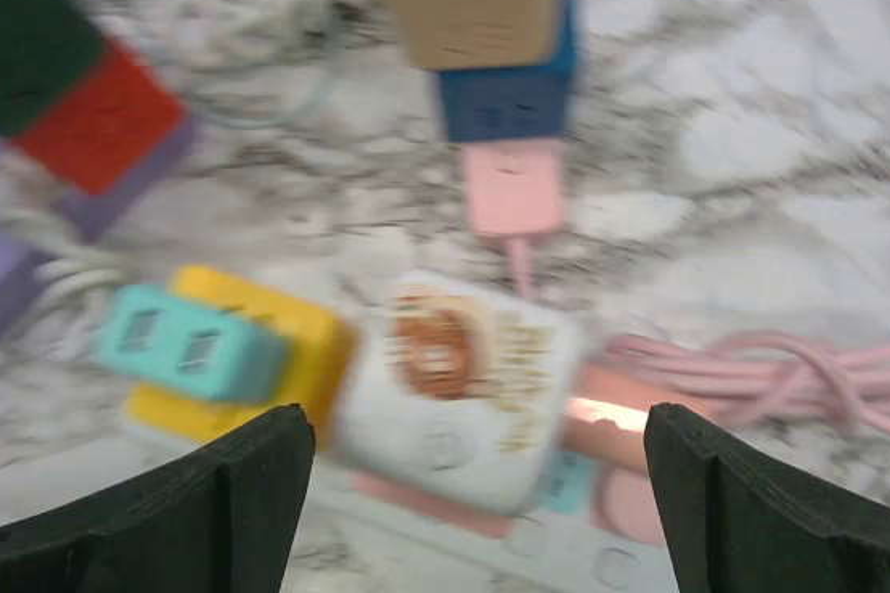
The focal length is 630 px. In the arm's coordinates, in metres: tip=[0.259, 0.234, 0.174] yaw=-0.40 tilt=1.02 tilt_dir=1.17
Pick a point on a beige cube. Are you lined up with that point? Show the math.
Beige cube: at (469, 7)
Where the gripper would land if lowered straight down: (480, 423)
Error right in the image ≈ -0.003 m
Error up in the image ≈ 0.131 m
Image right, in the arm's axes = (cos(yaw), sin(yaw)) = (cos(-0.40), sin(-0.40)) = (0.921, -0.389)
Image up, in the arm's axes = (-sin(yaw), cos(yaw)) = (0.389, 0.921)
Move = error right × image right + error up × image up = -0.003 × (0.921, -0.389) + 0.131 × (0.389, 0.921) = (0.048, 0.122) m
Goal = tip + move = (0.259, 0.234) + (0.048, 0.122) = (0.307, 0.356) m
Distance to move = √(0.048² + 0.122²) = 0.131 m
Lined up (within 0.02 m)? 0.131 ≥ 0.02, so no
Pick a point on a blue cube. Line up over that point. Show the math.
Blue cube: at (212, 355)
Where the gripper would land if lowered straight down: (480, 423)
Error right in the image ≈ -0.075 m
Error up in the image ≈ 0.019 m
Image right, in the arm's axes = (cos(yaw), sin(yaw)) = (cos(-0.40), sin(-0.40)) = (0.921, -0.389)
Image up, in the arm's axes = (-sin(yaw), cos(yaw)) = (0.389, 0.921)
Move = error right × image right + error up × image up = -0.075 × (0.921, -0.389) + 0.019 × (0.389, 0.921) = (-0.062, 0.047) m
Goal = tip + move = (0.259, 0.234) + (-0.062, 0.047) = (0.197, 0.281) m
Distance to move = √((-0.062)² + 0.047²) = 0.078 m
Already lined up (within 0.02 m)? 0.078 ≥ 0.02, so no
